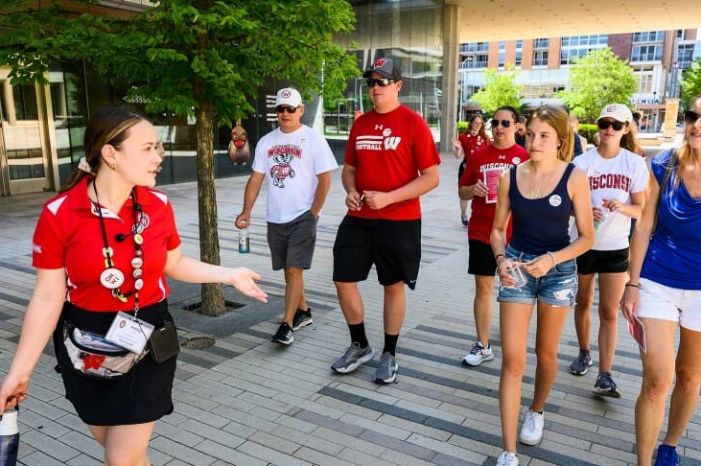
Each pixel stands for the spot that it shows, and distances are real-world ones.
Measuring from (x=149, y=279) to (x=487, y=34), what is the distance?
37.9m

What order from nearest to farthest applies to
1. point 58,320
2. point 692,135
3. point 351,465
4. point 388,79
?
point 58,320, point 692,135, point 351,465, point 388,79

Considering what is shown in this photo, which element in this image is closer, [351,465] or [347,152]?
[351,465]

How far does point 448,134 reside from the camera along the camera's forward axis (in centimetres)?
2842

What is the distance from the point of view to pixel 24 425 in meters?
3.92

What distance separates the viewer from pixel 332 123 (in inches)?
862

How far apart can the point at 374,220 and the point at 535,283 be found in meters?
1.48

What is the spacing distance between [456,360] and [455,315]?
1230 mm

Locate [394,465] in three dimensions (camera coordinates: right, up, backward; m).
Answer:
(0.25, -1.31, -3.43)

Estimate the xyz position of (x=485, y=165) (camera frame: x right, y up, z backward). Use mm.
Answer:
(1052, 522, -4803)

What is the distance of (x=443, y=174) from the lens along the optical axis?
2104cm

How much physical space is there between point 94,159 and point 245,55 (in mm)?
3426

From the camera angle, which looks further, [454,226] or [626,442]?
[454,226]

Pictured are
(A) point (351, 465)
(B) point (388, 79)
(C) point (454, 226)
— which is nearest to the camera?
(A) point (351, 465)

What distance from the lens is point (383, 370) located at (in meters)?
4.52

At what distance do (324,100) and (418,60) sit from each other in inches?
771

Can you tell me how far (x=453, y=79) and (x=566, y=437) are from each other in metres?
26.2

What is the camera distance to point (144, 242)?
89.9 inches

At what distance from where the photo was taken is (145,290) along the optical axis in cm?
231

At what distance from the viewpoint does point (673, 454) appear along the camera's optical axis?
327 cm

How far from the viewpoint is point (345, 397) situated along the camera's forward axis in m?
4.30

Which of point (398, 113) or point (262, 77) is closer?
point (398, 113)

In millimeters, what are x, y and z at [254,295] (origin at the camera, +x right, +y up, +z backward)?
(-377, -250, -2467)
